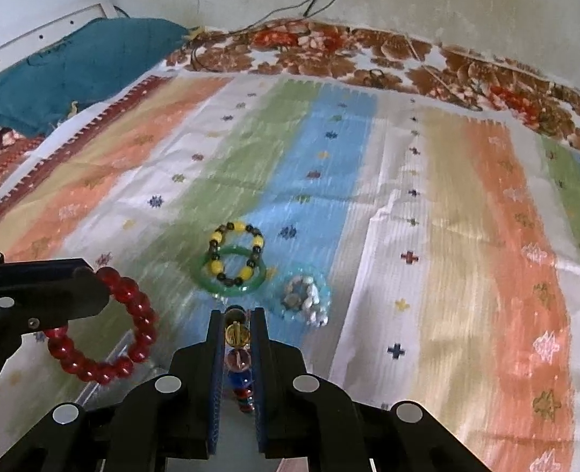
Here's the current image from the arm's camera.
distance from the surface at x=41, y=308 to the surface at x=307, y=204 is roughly 35.0 cm
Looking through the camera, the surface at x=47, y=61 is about 65.5 cm away.
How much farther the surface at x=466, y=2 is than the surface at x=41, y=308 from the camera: 57.3 cm.
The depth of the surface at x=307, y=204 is 41.6 cm.
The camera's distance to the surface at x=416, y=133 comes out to 54.7 cm.
